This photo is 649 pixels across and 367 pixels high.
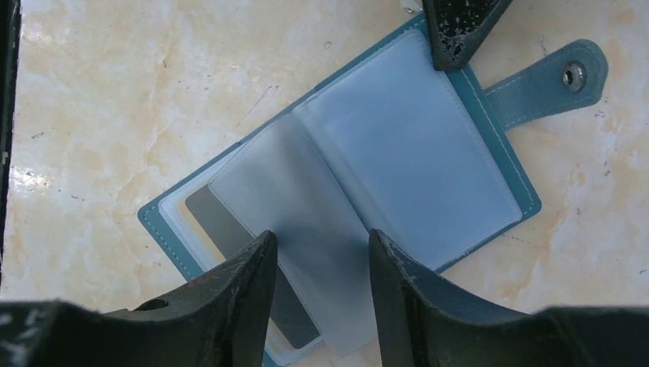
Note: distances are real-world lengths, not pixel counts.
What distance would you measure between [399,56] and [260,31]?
0.204 feet

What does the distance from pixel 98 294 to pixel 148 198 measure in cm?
5.7

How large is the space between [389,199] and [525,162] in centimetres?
7.0

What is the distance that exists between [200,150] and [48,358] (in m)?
0.140

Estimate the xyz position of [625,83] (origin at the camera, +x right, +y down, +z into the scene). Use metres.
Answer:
(0.138, -0.046, 0.156)

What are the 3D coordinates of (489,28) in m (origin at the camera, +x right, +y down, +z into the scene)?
(0.059, -0.056, 0.124)

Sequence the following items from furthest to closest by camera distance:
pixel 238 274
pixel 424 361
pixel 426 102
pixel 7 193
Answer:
pixel 7 193
pixel 426 102
pixel 238 274
pixel 424 361

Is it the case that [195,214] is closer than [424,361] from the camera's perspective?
No

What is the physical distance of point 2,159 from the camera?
0.543 feet

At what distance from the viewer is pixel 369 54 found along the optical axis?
148 millimetres

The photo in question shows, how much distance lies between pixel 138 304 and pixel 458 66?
0.185 m

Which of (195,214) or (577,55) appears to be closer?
(577,55)

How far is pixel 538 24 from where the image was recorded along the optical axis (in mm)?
153

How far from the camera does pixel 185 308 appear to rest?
7.0 cm

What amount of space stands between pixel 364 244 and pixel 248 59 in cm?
9.7

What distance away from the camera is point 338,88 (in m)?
0.145

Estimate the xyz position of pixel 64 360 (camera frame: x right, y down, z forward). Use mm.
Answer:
(-24, 16, 32)

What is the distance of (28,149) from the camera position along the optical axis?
164 millimetres

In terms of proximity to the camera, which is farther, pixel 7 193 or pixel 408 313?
pixel 7 193

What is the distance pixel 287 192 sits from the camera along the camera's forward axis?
150 millimetres

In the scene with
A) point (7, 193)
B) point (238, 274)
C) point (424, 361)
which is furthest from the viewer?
point (7, 193)

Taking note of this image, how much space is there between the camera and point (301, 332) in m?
0.164

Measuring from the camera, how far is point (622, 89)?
157 millimetres
